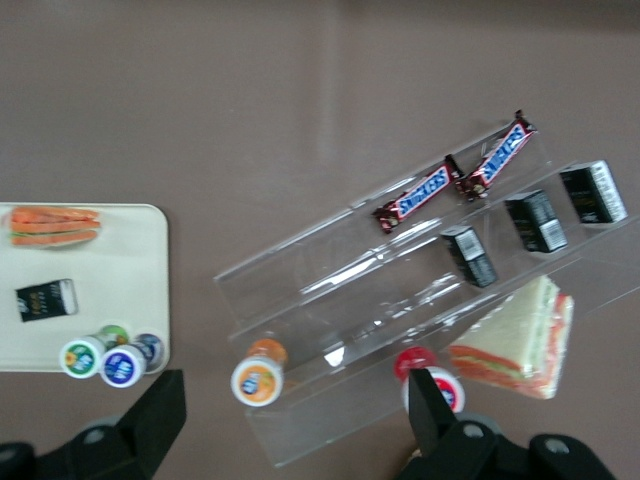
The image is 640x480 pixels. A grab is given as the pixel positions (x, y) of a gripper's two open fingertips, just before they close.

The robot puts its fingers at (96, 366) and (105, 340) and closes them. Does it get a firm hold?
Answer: No

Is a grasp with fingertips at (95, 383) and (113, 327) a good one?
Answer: Yes

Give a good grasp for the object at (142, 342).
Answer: [[95, 377], [131, 334]]

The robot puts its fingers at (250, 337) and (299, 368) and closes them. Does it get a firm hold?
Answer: No

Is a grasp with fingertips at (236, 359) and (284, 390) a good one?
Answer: Yes

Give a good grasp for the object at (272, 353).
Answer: [[231, 360], [290, 387]]

